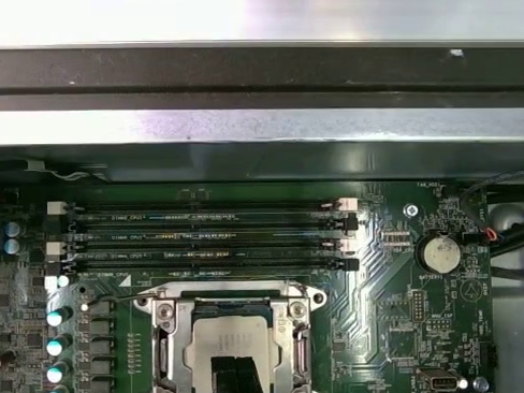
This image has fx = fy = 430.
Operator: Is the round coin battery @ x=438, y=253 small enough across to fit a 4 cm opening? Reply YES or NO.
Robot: YES
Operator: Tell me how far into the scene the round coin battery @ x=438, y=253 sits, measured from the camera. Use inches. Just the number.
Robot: 8.9
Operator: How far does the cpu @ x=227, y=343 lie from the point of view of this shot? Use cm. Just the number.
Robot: 21.9
